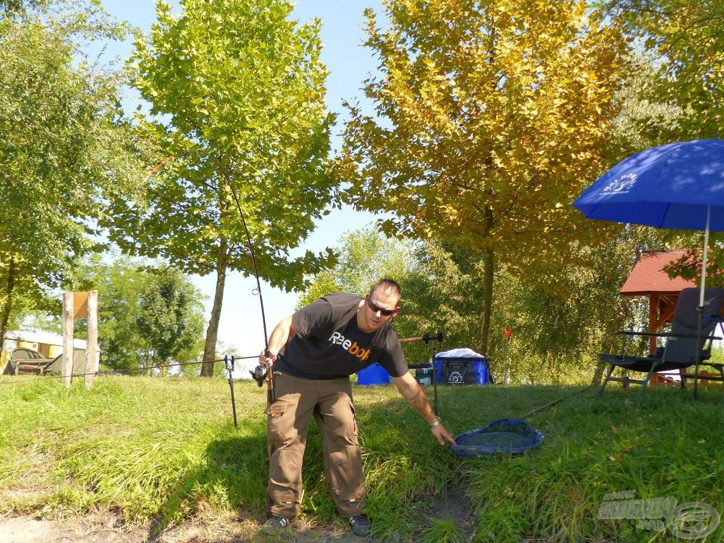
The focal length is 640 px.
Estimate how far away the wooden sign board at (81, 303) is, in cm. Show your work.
Endpoints: (80, 291), (80, 318)
Actual size ≈ 39.5 cm
Size in the image = 318 − 291 = 27 px
Distance from the camera = focal length × actual size ÷ size in the image = 640 × 39.5 ÷ 27 = 936.3 cm
